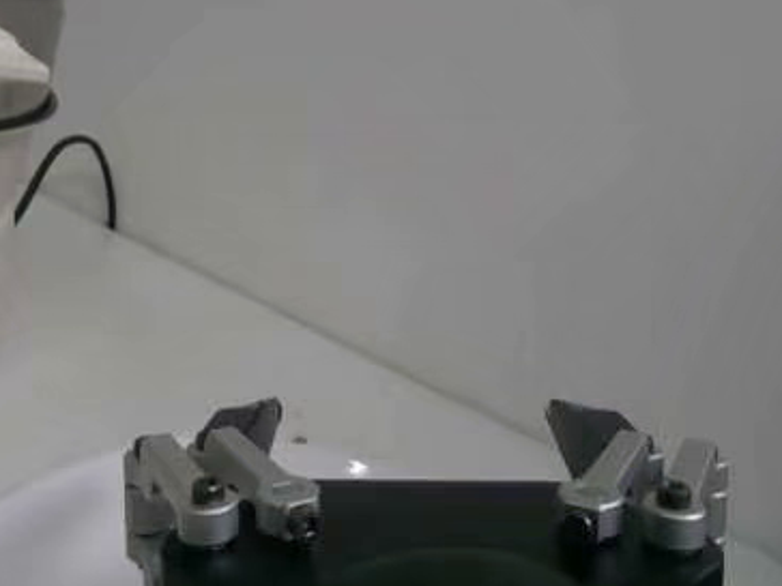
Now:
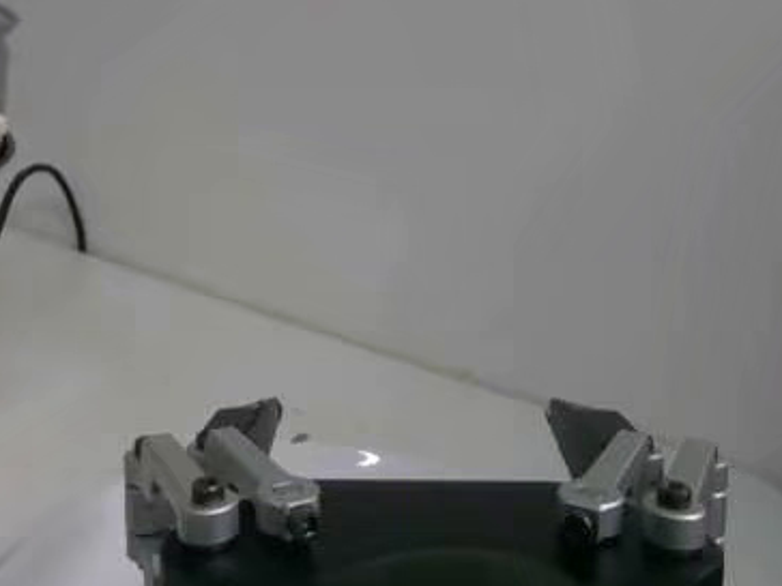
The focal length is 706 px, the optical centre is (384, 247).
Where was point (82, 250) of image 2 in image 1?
[111, 226]
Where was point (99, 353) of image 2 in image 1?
[110, 326]
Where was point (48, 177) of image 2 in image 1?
[87, 149]
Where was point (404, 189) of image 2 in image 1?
[436, 204]
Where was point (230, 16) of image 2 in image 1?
[286, 12]
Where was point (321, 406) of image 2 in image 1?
[321, 411]
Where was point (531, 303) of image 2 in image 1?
[551, 336]
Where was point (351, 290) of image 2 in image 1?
[369, 300]
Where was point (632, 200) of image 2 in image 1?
[668, 243]
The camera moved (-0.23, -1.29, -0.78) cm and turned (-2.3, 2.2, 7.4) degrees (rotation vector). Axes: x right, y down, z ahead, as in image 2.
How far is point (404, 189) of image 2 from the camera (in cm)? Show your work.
Match in image 1: (436, 204)
Lens distortion: small
Without the rotation = (436, 204) rotated by (2.3, -2.2, -7.4) degrees = (401, 171)
Disparity in y = 171 - 189 = -18 px
Pixels from centre = 171 - 247 = -76 px
Depth = (focal length * move down - pixels from centre * move ahead) / disparity = (706 * (-1.29) - (-76) * (-0.78)) / (-18) = (-910.74 - 59.28) / (-18) = -970.02 / (-18) = 53.9 cm
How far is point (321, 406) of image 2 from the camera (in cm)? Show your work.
Match in image 1: (321, 411)
Lens distortion: small
Without the rotation = (321, 411) rotated by (2.3, -2.2, -7.4) degrees = (314, 390)
Disparity in y = 390 - 406 = -16 px
Pixels from centre = 390 - 247 = 143 px
Depth = (focal length * move down - pixels from centre * move ahead) / disparity = (706 * (-1.29) - 143 * (-0.78)) / (-16) = (-910.74 - (-111.54)) / (-16) = -799.2 / (-16) = 50.0 cm
